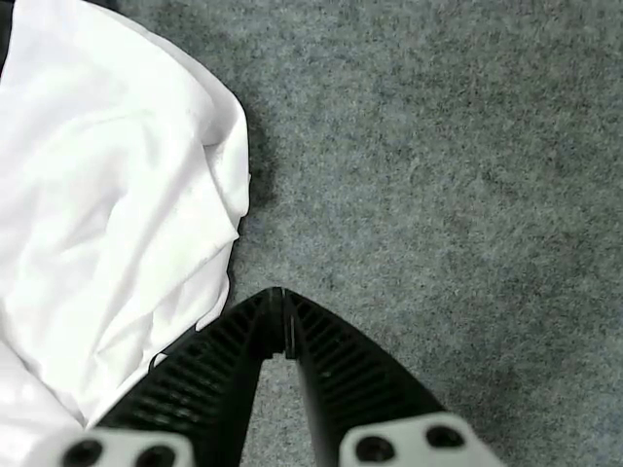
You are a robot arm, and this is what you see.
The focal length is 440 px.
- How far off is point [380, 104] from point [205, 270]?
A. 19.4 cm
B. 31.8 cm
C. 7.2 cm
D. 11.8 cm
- D. 11.8 cm
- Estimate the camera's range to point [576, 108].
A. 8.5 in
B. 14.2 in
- A. 8.5 in
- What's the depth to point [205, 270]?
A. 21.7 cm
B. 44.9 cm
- A. 21.7 cm
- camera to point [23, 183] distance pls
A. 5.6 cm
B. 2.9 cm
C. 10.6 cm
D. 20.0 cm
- D. 20.0 cm
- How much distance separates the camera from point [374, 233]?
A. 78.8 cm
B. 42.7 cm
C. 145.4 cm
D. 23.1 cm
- D. 23.1 cm
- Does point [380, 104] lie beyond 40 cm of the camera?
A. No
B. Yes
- A. No
